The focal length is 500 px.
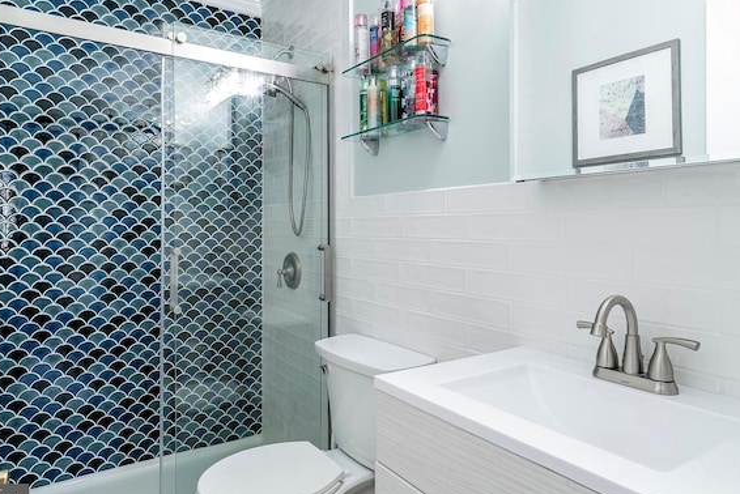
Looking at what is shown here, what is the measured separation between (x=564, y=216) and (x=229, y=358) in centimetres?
136

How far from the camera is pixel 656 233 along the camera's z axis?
1064 mm

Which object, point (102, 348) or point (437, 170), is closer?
point (437, 170)

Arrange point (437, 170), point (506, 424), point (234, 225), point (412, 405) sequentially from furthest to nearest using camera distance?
point (234, 225), point (437, 170), point (412, 405), point (506, 424)

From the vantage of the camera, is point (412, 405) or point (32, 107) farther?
point (32, 107)

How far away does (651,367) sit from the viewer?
1.01 meters

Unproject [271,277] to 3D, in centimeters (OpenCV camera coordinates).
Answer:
(-41, 13, 207)

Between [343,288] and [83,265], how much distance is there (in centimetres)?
124

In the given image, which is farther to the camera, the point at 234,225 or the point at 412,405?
the point at 234,225

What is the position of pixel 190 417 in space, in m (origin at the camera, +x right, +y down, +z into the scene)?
(-0.67, 0.64, 1.87)

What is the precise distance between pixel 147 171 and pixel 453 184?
1.63m

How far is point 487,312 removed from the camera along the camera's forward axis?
147 centimetres

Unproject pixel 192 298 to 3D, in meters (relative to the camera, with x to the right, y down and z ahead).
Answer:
(-0.67, 0.19, 1.87)

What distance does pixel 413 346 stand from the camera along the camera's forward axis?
174 cm

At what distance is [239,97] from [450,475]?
5.24 feet

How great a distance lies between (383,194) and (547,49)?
83cm

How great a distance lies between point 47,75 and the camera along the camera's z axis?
2.19 metres

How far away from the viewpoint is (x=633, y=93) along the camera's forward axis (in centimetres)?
104

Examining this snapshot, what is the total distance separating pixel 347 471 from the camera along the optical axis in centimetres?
159

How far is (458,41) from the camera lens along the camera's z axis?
1573 mm

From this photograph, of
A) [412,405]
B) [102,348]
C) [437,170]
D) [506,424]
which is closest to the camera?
[506,424]

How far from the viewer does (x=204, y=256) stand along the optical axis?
1.90 meters

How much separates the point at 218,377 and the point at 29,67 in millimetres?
1595
